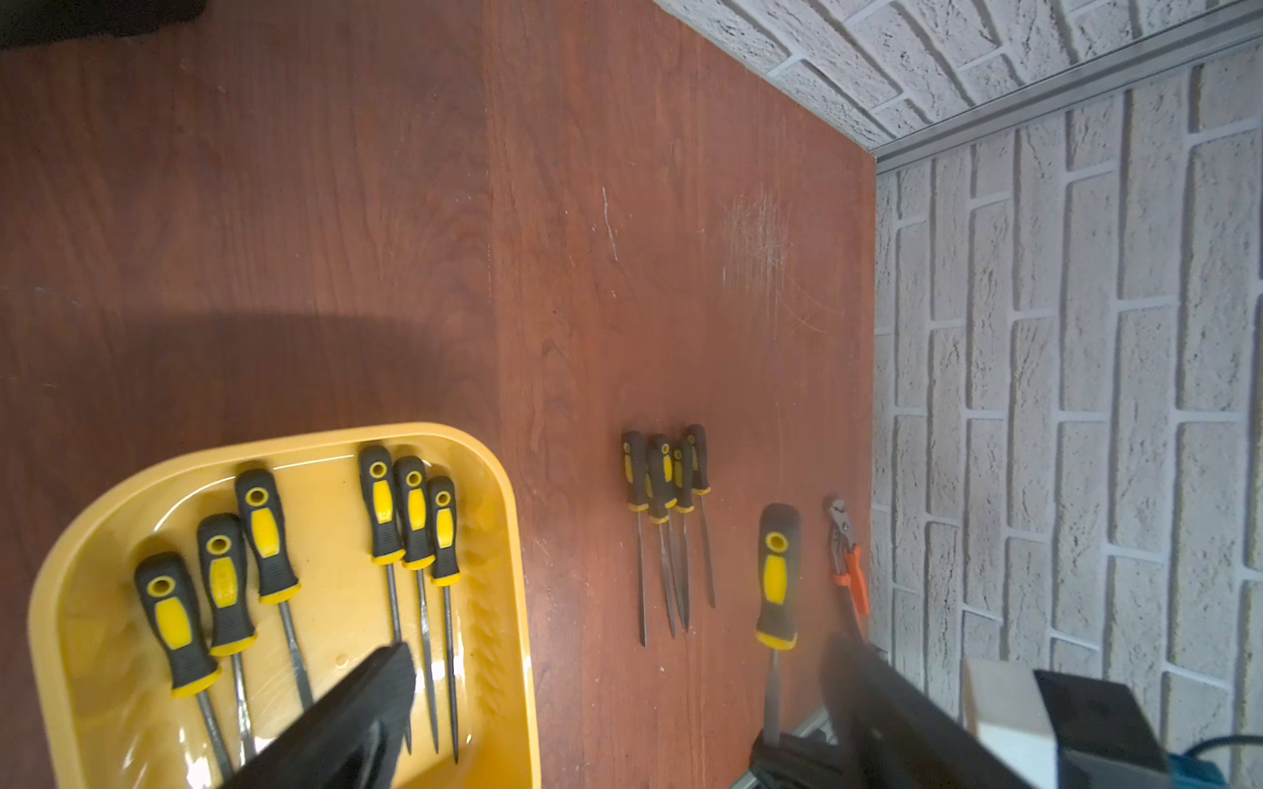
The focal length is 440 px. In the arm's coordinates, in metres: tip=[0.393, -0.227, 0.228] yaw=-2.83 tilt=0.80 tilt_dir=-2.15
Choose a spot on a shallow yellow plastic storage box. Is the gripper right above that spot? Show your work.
Shallow yellow plastic storage box: at (125, 735)
Where the gripper would land: (405, 501)
Error right in the picture ~ -0.105 m
Error up in the picture ~ -0.072 m
Picture right, in the arm's axes = (cos(yaw), sin(yaw)) = (cos(-2.83), sin(-2.83)) = (-0.952, -0.307)
Picture up, in the arm's axes = (-sin(yaw), cos(yaw)) = (0.307, -0.952)
Move = error right * picture right + error up * picture up = -0.105 * (-0.952, -0.307) + (-0.072) * (0.307, -0.952) = (0.078, 0.101) m
Goal = tip + move = (0.393, -0.227) + (0.078, 0.101) = (0.471, -0.126) m
Length of the move = sqrt(0.078**2 + 0.101**2) = 0.128 m
Lined up (within 0.02 m)? 0.128 >= 0.02, so no
